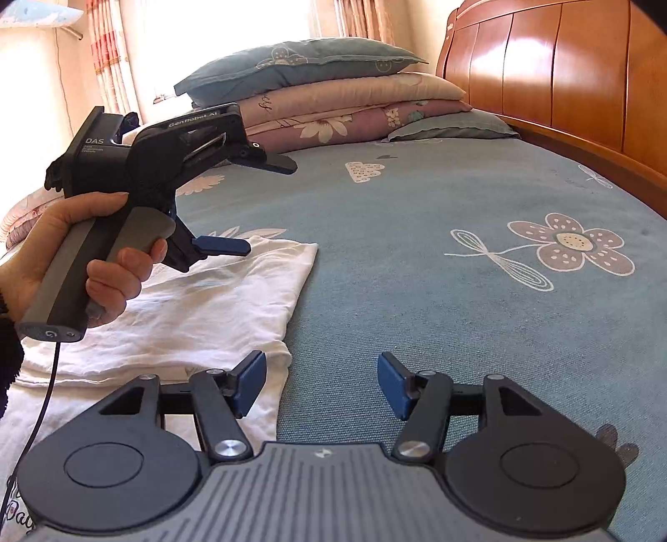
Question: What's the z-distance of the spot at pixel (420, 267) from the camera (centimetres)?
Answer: roughly 26.6 centimetres

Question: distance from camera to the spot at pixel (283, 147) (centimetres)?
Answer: roughly 80.2 centimetres

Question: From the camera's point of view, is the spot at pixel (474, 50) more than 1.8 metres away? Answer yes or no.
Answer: no

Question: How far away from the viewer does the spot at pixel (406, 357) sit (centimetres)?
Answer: roughly 18.7 centimetres

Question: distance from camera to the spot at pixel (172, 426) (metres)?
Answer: roughly 0.152 metres

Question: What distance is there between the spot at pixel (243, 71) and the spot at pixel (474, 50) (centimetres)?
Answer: roughly 89.5 centimetres

